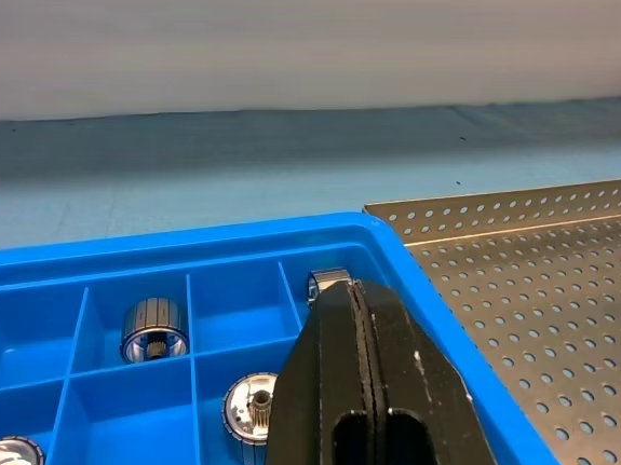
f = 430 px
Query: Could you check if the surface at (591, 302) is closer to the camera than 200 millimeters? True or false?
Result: false
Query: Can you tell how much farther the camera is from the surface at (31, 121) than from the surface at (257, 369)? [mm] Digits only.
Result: 252
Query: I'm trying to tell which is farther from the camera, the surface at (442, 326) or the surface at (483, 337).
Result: surface at (483, 337)
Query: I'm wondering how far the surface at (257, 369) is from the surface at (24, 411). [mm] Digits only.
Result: 95
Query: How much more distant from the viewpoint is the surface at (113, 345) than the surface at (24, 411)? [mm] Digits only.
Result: 49
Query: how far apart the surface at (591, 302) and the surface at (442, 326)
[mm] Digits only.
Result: 165
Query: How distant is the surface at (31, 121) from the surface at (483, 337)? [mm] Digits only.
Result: 479
